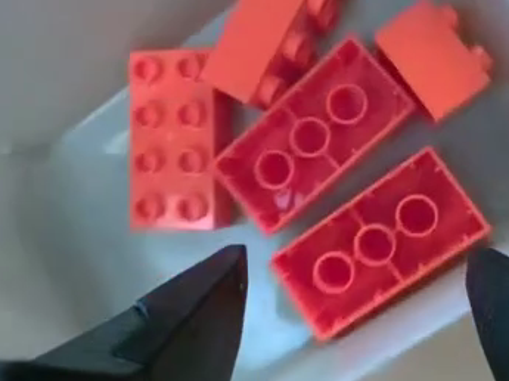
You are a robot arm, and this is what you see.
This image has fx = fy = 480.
Query: If the two objects switched spots, which would shift left in the camera's view, the orange block near (179, 124) or the red block near (412, 222)?
Result: the red block
Query: Suppose a calibration error shifted a marker from the orange block near (179, 124) to the red block near (412, 222). In which direction is the shift, right or left?
Result: right
